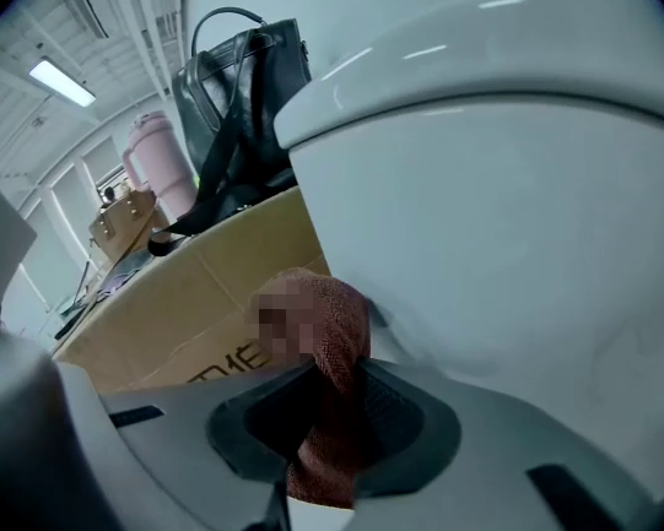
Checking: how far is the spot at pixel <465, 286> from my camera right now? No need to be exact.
0.06 m
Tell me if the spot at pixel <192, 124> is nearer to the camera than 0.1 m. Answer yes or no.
no
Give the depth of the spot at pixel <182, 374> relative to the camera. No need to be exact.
0.24 m
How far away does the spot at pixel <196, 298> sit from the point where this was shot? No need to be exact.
0.22 m
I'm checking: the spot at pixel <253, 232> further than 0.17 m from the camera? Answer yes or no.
yes
